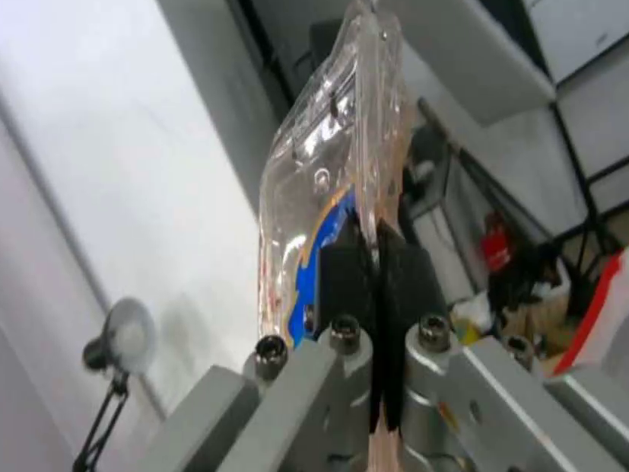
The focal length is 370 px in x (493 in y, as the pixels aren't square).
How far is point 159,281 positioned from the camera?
944mm

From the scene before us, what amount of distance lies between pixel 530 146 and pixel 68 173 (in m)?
2.812

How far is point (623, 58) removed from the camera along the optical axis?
2.262m

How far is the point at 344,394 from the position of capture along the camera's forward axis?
0.083 metres

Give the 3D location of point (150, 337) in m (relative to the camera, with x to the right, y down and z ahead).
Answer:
(-0.361, 0.169, 0.836)

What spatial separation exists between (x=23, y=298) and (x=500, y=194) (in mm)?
2679

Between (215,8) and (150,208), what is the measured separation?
39.3 centimetres

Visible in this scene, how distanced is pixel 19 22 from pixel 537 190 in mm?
2992

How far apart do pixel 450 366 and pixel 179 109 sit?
2.620 feet

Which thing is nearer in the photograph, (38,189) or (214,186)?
(214,186)

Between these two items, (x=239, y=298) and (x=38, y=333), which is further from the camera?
(x=38, y=333)

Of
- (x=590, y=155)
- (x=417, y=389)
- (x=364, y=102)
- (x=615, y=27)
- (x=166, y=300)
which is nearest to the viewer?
(x=417, y=389)

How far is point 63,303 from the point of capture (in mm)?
1048

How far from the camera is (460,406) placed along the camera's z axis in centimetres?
7.8

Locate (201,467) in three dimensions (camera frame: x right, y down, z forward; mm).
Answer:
(-20, 30, 65)

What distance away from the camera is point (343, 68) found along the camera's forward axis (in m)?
0.154

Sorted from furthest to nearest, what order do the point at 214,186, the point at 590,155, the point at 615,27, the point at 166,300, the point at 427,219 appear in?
the point at 590,155 > the point at 615,27 > the point at 427,219 > the point at 166,300 > the point at 214,186

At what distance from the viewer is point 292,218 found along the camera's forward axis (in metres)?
0.162

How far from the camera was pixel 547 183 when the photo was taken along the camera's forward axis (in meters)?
2.675

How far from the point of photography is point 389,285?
4.28 inches

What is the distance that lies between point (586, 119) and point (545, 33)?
0.588m

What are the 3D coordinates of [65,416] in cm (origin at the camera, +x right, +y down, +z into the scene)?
(-76.9, 41.9, 117.7)

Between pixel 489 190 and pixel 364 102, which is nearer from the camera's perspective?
pixel 364 102
